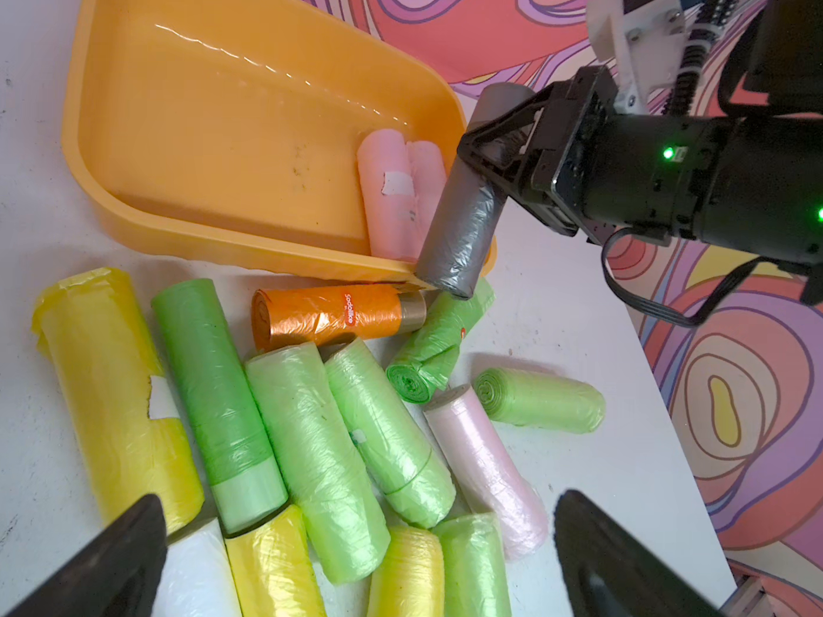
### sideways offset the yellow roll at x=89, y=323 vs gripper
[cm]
Left: 14.5 centimetres

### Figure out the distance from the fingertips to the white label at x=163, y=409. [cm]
Around 16.6 centimetres

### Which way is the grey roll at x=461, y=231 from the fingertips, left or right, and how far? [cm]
Right: 7.8 centimetres

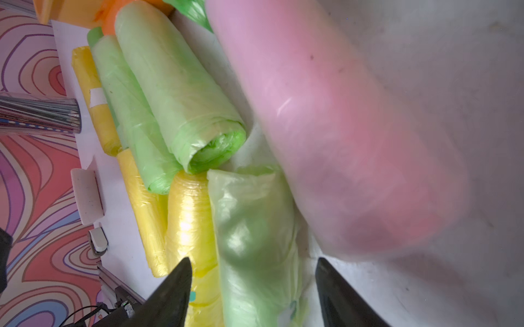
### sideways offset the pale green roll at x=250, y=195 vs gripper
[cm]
Left: 0.2 centimetres

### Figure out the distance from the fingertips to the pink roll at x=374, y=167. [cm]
Around 7.2 centimetres

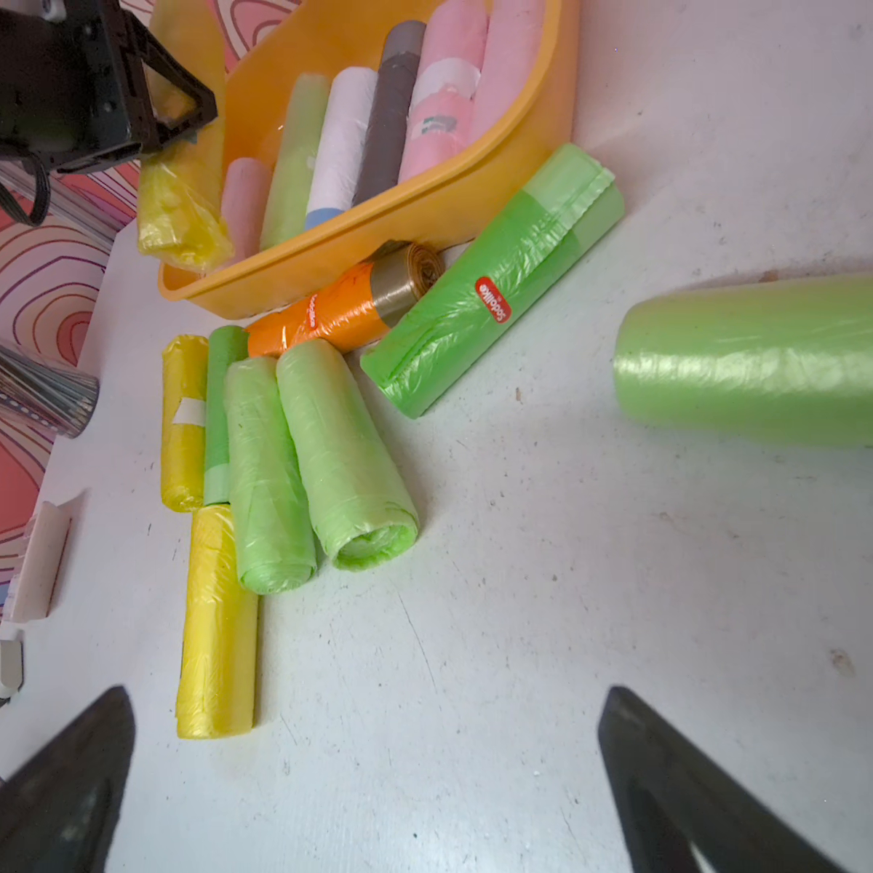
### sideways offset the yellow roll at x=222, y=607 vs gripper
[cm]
Left: 9.3 centimetres

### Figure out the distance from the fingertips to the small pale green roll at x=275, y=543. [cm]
Around 19.8 centimetres

